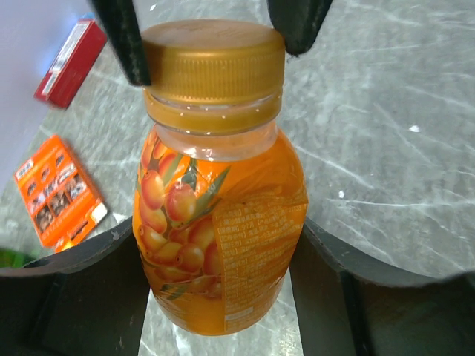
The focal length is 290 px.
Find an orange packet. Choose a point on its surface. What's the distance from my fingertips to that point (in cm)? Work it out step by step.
Where the fingertips would meet: pixel (225, 214), depth: about 14.9 cm
Orange packet: pixel (63, 200), depth: about 42.0 cm
Forward = object depth - fingertip depth = 42.0 - 14.9 = 27.1 cm
Right of the fingertips: about -24.6 cm
Down from the fingertips: about 1.3 cm
Distance = sqrt(forward^2 + right^2 + down^2) = sqrt(27.1^2 + (-24.6)^2 + 1.3^2) = 36.6 cm
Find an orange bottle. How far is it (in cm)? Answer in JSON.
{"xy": [221, 202], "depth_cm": 8.3}
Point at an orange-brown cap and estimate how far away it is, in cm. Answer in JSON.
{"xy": [210, 63], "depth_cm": 6.4}
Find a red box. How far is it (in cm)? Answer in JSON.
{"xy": [58, 88], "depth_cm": 53.0}
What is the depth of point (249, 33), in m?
0.075
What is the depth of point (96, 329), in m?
0.079
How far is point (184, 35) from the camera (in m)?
0.073
